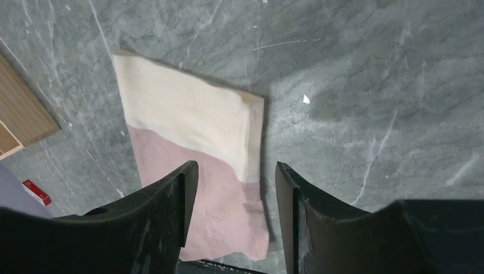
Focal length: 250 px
Query: How far away is the cloth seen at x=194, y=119 from the hand's fingertips?
Result: 8.2 centimetres.
